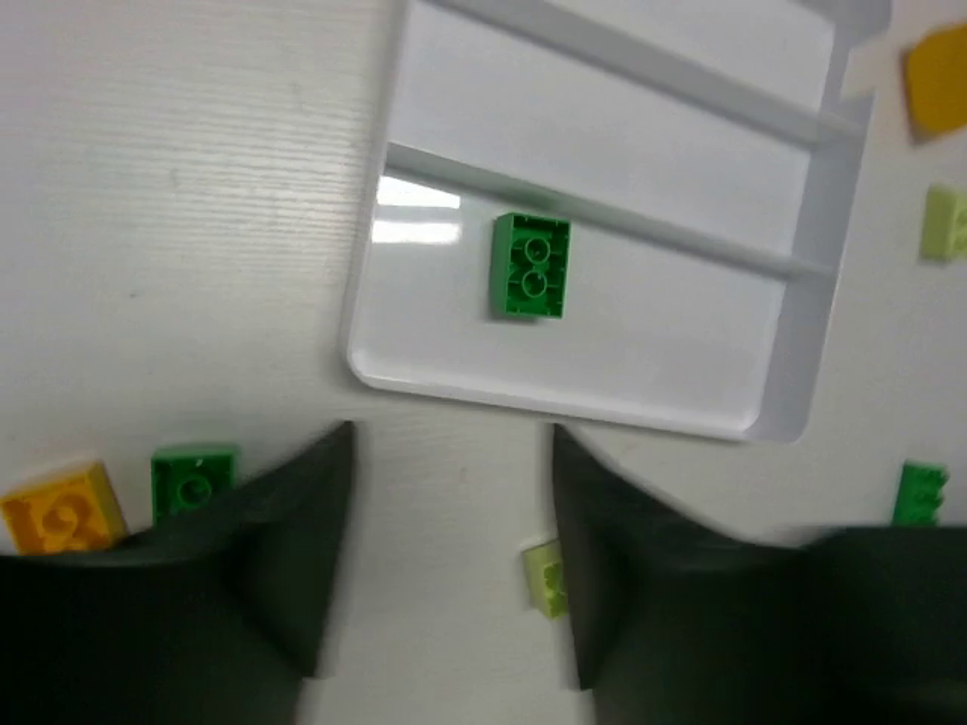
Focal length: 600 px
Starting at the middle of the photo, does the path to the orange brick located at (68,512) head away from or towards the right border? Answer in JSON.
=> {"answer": "away from"}
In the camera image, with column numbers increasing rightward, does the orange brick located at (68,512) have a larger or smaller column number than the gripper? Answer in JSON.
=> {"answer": "smaller"}
